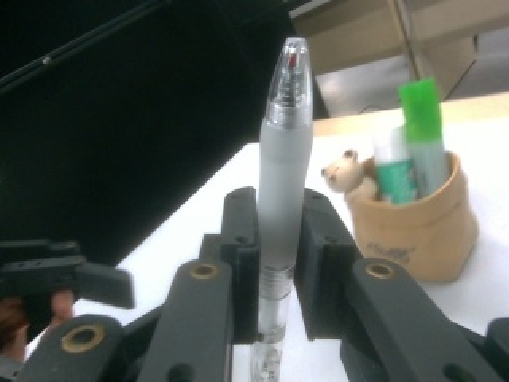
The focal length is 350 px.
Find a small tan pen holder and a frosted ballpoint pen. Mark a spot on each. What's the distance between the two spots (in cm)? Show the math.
Small tan pen holder: at (420, 234), depth ≈ 22.5 cm
Frosted ballpoint pen: at (287, 132), depth ≈ 7.5 cm
Offset in the image plane ≈ 11.4 cm
Depth offset = 22.5 − 7.5 = 15.0 cm
Total distance = √(offset in the image plane² + depth offset²) = √(11.4² + 15.0²) = 18.8 cm
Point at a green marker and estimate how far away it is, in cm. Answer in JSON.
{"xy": [417, 93], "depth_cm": 22.2}
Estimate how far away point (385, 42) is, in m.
1.597
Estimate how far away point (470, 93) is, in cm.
167.8
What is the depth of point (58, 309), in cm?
22.0
